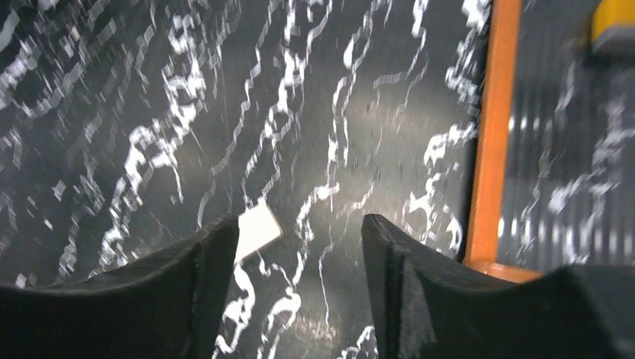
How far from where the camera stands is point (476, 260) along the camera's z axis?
241 mm

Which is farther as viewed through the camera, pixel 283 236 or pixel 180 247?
pixel 283 236

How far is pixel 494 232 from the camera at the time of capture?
0.802ft

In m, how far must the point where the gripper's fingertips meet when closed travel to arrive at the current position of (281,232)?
0.137

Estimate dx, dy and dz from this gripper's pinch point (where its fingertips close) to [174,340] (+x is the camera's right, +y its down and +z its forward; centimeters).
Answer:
(-2.9, 2.3, -6.7)

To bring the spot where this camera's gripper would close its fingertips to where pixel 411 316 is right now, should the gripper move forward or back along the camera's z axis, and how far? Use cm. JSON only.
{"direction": "back", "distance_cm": 6.7}

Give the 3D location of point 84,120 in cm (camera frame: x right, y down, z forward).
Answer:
(-24.8, -6.7, 34.2)

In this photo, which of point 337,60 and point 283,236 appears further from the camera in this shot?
point 337,60

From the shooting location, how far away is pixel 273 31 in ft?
1.099

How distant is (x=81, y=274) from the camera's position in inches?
12.06

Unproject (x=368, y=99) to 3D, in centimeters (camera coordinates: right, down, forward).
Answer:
(4.7, -7.9, 30.7)

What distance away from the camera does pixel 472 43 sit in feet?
1.000

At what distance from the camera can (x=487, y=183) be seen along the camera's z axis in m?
0.253

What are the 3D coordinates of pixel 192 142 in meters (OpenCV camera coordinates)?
(-0.124, -0.040, 0.320)

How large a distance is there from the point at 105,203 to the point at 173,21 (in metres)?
0.208

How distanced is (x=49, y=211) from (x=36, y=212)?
0.048 ft

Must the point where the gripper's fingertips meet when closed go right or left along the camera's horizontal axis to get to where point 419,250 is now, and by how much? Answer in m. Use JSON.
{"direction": "right", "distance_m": 0.038}

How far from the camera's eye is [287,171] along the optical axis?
0.302 meters

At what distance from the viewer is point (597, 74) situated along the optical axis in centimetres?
27.9

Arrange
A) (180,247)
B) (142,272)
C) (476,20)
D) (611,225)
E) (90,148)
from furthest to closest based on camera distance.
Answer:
(90,148), (476,20), (611,225), (180,247), (142,272)

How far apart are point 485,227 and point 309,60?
0.221 meters

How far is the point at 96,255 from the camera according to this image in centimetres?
30.8

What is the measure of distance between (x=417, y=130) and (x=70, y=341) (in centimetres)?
28.5

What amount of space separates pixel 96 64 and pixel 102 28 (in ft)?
0.152

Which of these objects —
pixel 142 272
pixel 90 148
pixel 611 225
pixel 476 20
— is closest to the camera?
pixel 142 272

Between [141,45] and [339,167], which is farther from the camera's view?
[141,45]
